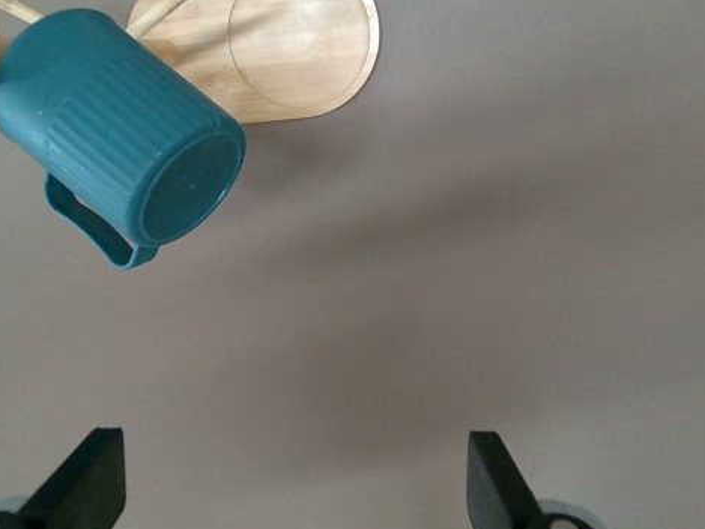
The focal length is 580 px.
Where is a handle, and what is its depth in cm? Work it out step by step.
Pixel: (122, 253)
Edges: (45, 194), (143, 262)
Apparent span = √((143 - 45)² + (262 - 194)²) = 119 px
True span ≈ 6.8 cm
Depth = focal length · true span / apparent span = 580 · 6.8 / 119 = 33.1 cm
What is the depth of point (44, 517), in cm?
11.3
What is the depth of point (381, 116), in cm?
51.0
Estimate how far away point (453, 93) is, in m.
0.50
